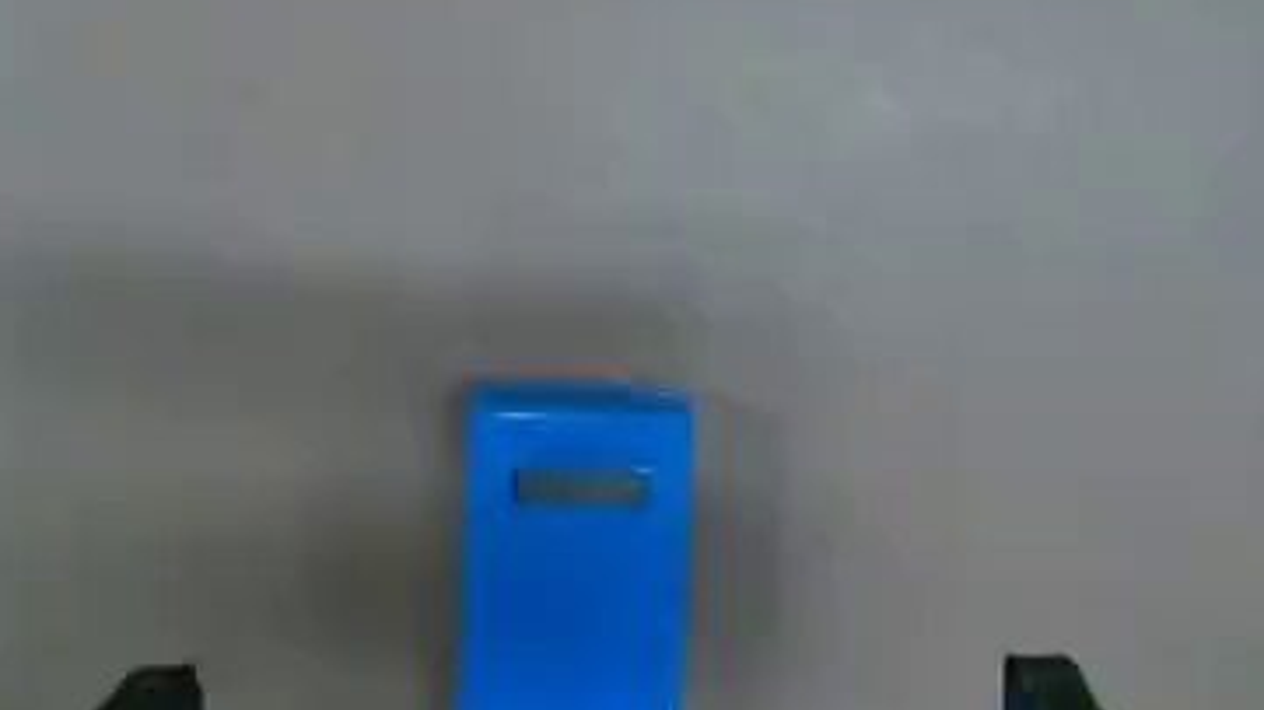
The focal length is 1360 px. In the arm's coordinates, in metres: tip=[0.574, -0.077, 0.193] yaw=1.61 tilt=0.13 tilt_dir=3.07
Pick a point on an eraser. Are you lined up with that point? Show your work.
Eraser: pixel (572, 617)
Where the gripper would land: (646, 442)
Gap right in the image ≈ -0.018 m
Gap up in the image ≈ -0.040 m
Image right, in the arm's axes = (cos(yaw), sin(yaw)) = (cos(1.61), sin(1.61)) = (-0.039, 0.999)
Image up, in the arm's axes = (-sin(yaw), cos(yaw)) = (-0.999, -0.039)
Move = gap right × image right + gap up × image up = -0.018 × (-0.039, 0.999) + (-0.040) × (-0.999, -0.039) = (0.041, -0.016) m
Target = tip + move = (0.574, -0.077) + (0.041, -0.016) = (0.615, -0.093) m
Length of the move = √(0.041² + (-0.016)²) = 0.044 m
Lined up (within 0.02 m)? 0.044 ≥ 0.02, so no
